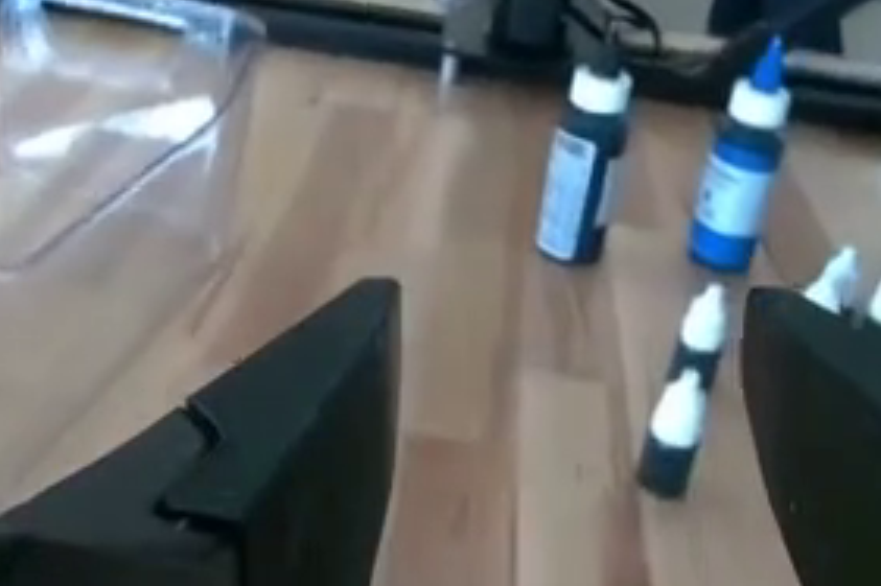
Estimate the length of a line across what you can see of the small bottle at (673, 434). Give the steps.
True size ≈ 4.7 cm
Edges: (658, 497), (689, 372)
Size in pixels = sqrt((689 - 658)^2 + (497 - 372)^2) = 129 px
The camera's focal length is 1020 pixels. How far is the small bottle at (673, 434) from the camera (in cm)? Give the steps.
Depth = focal length * true size / size in pixels = 1020 * 4.7 / 129 = 37.2 cm
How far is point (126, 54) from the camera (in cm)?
68.7
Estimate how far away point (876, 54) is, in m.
0.901
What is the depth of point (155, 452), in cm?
6.7
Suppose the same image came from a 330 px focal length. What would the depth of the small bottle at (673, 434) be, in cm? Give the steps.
Depth = focal length * true size / size in pixels = 330 * 4.7 / 129 = 12.0 cm
